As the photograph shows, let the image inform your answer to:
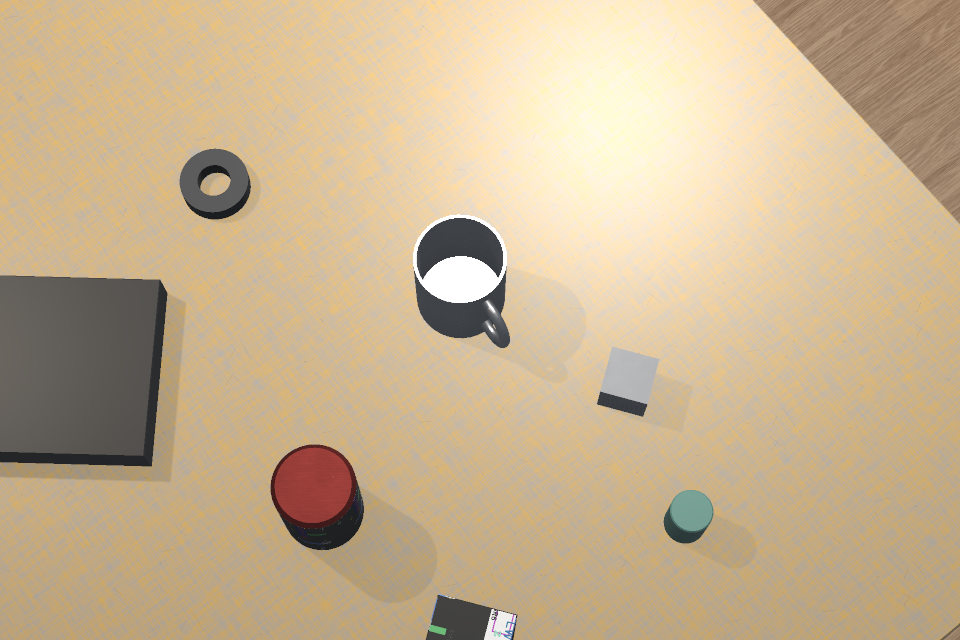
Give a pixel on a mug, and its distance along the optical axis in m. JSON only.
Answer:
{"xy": [462, 273], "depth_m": 1.621}

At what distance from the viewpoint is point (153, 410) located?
5.136 ft

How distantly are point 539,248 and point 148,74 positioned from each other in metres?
0.431

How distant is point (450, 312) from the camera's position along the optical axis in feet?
5.033

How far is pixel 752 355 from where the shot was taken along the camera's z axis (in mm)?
1601

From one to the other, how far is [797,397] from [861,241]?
0.564 ft

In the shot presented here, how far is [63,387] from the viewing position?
1.547 m

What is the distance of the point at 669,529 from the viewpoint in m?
1.528

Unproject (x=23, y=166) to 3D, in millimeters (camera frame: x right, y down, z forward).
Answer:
(-448, -151, 1659)

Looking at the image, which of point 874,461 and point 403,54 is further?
point 403,54

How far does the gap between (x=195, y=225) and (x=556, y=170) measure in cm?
35.6

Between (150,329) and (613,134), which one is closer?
(150,329)

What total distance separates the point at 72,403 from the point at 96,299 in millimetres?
101

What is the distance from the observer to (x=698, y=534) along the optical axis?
1509 mm

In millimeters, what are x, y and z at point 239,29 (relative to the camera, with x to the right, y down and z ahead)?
(-243, -293, 1706)

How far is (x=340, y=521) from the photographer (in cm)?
145.2

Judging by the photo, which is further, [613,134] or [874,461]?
[613,134]

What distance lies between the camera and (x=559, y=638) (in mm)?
1518
